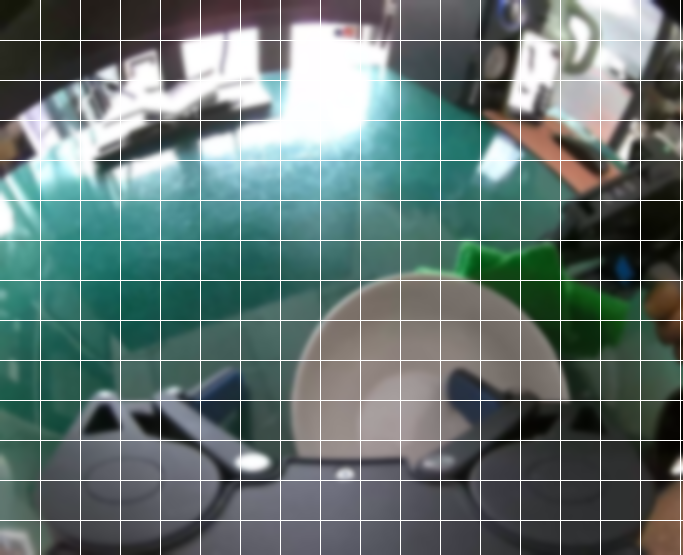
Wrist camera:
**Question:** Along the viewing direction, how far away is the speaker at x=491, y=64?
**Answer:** 333 millimeters

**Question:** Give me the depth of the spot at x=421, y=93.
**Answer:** 389 millimeters

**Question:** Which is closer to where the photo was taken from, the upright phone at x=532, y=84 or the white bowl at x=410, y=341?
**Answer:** the white bowl

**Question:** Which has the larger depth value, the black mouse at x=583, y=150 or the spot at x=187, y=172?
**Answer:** the black mouse at x=583, y=150

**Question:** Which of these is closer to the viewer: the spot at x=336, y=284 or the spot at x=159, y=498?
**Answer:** the spot at x=159, y=498

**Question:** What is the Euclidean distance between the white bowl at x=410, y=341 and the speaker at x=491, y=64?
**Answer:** 437 millimeters

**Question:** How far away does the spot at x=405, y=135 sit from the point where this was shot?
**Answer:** 301 millimeters

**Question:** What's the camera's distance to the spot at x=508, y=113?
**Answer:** 375 millimeters

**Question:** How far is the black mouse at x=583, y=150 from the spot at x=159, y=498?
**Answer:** 542 millimeters

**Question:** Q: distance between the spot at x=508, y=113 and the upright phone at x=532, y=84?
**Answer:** 67 millimeters

